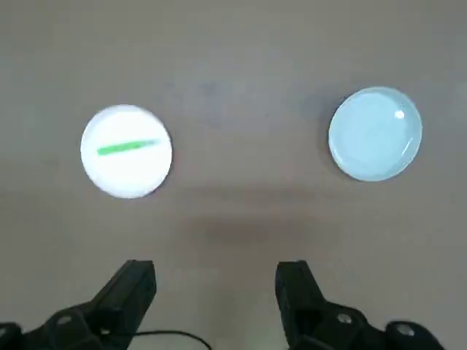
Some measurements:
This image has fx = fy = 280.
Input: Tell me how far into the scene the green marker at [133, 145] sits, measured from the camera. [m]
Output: 0.577 meters
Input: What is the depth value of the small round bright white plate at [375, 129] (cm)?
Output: 56.4 centimeters
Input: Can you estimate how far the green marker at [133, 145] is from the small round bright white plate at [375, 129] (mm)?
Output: 490 millimeters
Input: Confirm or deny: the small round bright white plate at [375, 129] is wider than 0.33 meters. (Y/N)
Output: N
